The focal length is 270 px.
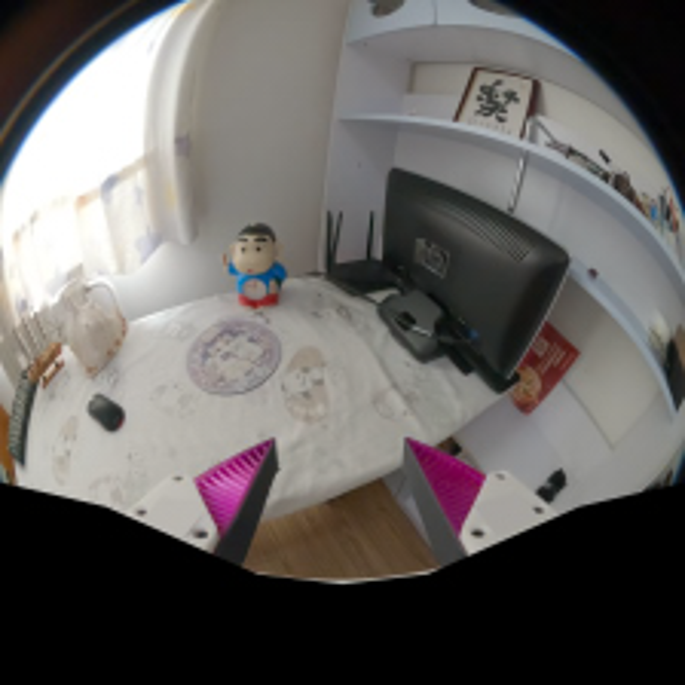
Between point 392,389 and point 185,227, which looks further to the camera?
point 185,227

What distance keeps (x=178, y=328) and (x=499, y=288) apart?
0.742m

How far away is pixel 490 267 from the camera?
1.398 feet

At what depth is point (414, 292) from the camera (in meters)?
0.661

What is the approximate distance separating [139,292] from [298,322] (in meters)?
0.650

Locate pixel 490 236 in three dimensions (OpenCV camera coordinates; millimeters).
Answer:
(268, -189, 404)

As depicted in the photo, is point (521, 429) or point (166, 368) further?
point (521, 429)

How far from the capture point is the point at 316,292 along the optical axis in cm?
78.4

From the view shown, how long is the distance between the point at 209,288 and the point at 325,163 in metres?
0.628

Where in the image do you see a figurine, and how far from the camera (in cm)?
(261,267), 59.2 cm

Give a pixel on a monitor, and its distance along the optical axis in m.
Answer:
[466,270], 0.481 m

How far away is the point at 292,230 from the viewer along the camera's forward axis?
0.925m

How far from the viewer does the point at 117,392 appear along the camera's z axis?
0.430 m

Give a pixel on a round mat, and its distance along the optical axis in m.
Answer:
(233, 359), 0.560 m

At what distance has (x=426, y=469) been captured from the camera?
0.365 ft

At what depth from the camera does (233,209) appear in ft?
2.502

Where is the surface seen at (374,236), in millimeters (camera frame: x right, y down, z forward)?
(137, -450, 1089)

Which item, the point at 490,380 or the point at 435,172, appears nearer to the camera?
the point at 490,380

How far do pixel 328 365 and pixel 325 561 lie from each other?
954 mm

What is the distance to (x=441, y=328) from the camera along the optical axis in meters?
0.601
